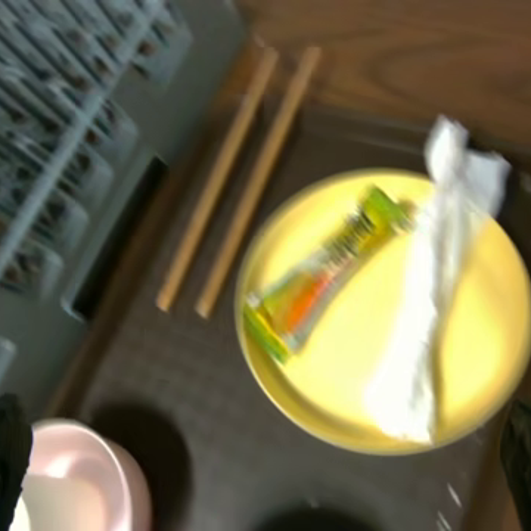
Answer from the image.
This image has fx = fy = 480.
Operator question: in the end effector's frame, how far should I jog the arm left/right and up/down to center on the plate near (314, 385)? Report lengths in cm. 3.6 cm to the right, 13.5 cm down.
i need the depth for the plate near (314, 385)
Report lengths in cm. 31.9 cm.
